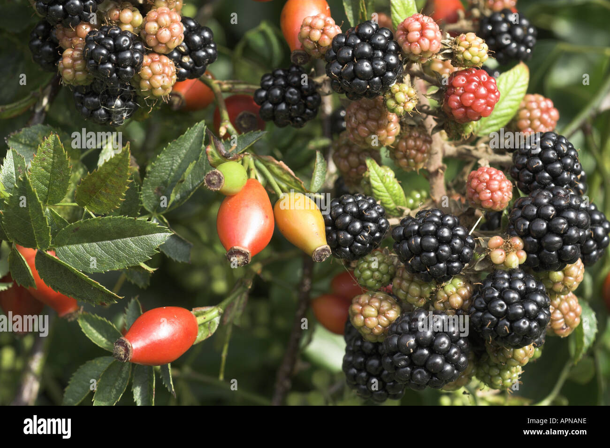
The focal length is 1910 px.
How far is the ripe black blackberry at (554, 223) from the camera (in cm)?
45.9
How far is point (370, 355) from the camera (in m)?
0.47
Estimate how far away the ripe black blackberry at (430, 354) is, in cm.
45.8
